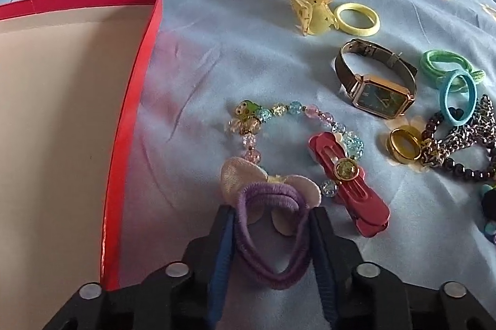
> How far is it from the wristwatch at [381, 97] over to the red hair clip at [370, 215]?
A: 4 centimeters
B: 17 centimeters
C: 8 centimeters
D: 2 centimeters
C: 8 centimeters
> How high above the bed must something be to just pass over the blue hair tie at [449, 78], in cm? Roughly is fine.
2 centimeters
